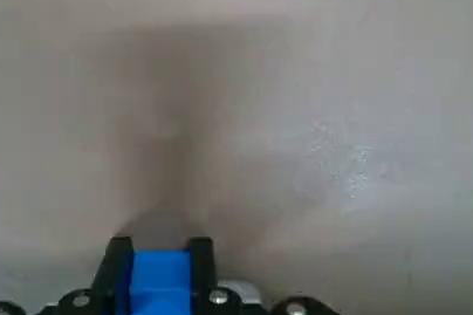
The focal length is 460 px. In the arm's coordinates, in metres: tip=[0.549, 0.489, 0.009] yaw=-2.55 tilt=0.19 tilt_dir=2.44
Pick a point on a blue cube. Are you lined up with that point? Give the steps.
Blue cube: at (157, 293)
Going straight down, the gripper lands at: (166, 256)
Error right in the picture ≈ -0.002 m
Error up in the picture ≈ 0.005 m, ignoring height (the point only appears below the landing spot because of the viewpoint)
Picture right, in the arm's axes = (cos(yaw), sin(yaw)) = (cos(-2.55), sin(-2.55)) = (-0.830, -0.558)
Picture up, in the arm's axes = (-sin(yaw), cos(yaw)) = (0.558, -0.830)
Move = error right · picture right + error up · picture up = -0.002 · (-0.830, -0.558) + 0.005 · (0.558, -0.830) = (0.004, -0.003) m
Target = tip + move = (0.549, 0.489) + (0.004, -0.003) = (0.553, 0.486) m
Length of the move = √(0.004² + (-0.003)²) = 0.005 m
Lined up (within 0.02 m)? 0.005 < 0.02, so yes
